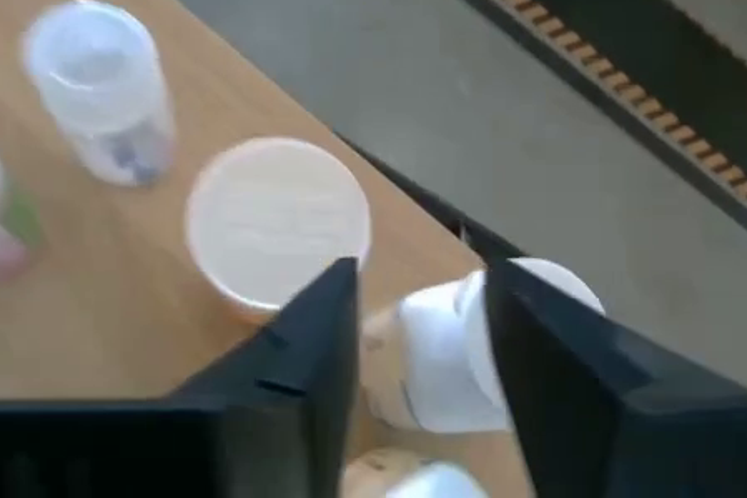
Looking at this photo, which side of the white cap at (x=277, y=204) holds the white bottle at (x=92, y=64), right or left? Left
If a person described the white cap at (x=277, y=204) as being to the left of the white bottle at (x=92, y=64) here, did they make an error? Yes
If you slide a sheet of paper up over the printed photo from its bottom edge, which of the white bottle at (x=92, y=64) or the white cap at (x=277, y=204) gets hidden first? The white cap
